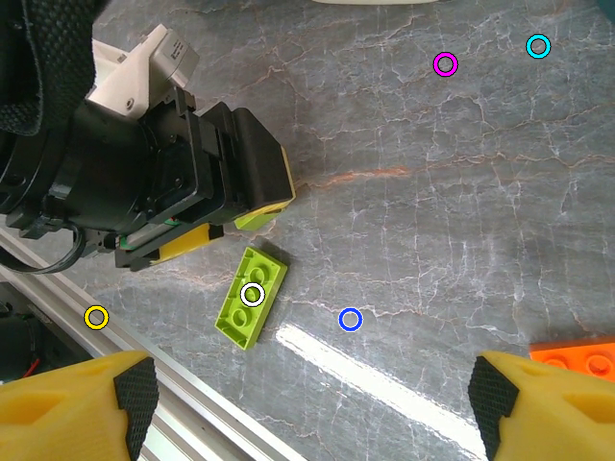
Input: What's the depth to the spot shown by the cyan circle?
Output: 19.5 cm.
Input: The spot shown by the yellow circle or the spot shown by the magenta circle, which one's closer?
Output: That would be the spot shown by the magenta circle.
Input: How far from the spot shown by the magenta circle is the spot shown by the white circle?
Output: About 19.1 cm, straight-line.
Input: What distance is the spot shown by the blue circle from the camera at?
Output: Maybe 23.2 cm.
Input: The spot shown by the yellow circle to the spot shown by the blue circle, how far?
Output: I'd say 26.5 cm.
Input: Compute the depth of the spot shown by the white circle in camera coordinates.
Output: Depth: 26.1 cm.
